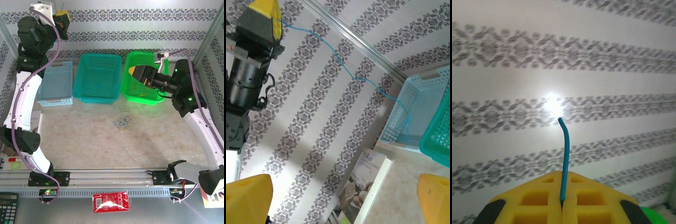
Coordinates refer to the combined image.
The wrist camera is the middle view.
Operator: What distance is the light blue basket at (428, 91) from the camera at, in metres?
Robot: The light blue basket at (428, 91) sits about 0.713 meters away.
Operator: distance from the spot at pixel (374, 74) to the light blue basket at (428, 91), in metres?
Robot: roughly 0.276 meters
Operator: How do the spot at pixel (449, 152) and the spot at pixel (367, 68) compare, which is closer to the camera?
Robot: I'd say the spot at pixel (449, 152).
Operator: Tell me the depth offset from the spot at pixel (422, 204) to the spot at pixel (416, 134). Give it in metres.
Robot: Roughly 0.563 meters farther from the camera.
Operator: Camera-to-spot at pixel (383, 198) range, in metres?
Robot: Maybe 0.626 meters.
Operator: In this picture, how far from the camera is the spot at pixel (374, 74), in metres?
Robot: Its depth is about 0.895 meters.
